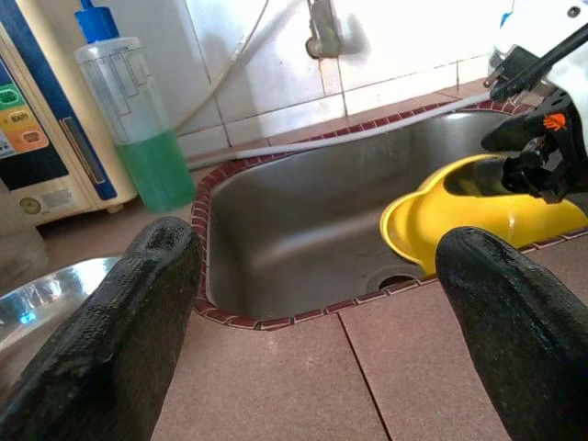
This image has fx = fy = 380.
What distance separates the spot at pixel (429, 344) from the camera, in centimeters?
Close to 18.3cm.

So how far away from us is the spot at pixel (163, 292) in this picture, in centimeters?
The camera is 7.4cm from the spot at pixel (163, 292).

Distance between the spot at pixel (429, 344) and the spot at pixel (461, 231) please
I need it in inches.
Roughly 4.3in in a straight line.

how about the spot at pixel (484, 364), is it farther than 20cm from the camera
Nope.

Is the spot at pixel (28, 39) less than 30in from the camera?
Yep.

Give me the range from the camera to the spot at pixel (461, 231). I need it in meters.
Estimated at 0.093m.

